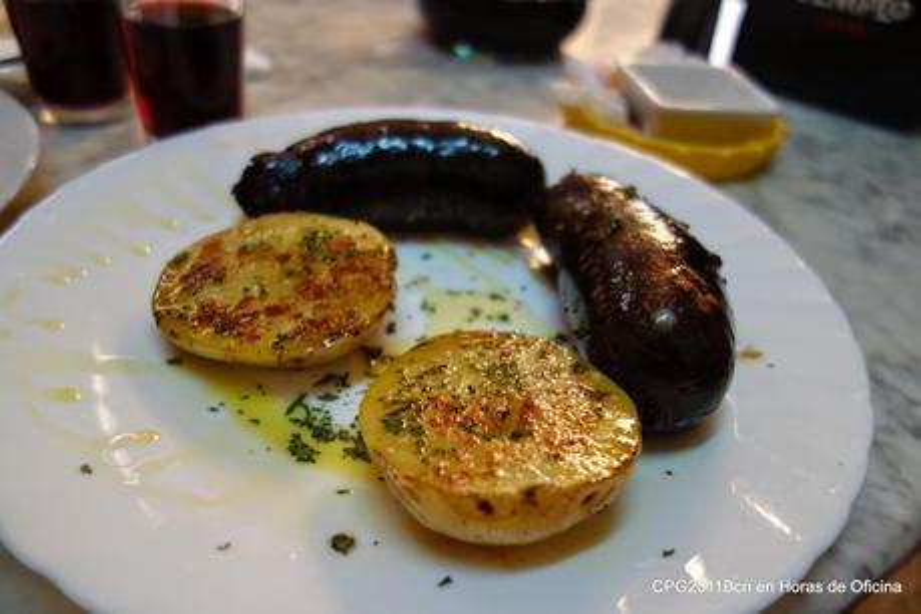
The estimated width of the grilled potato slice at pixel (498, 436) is 5.8 cm.
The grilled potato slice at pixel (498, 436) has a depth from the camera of 34.5 cm.
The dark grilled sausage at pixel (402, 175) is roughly 3.6 cm across.
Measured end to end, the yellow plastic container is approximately 8.3 cm.
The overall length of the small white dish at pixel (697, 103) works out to 6.5 cm.
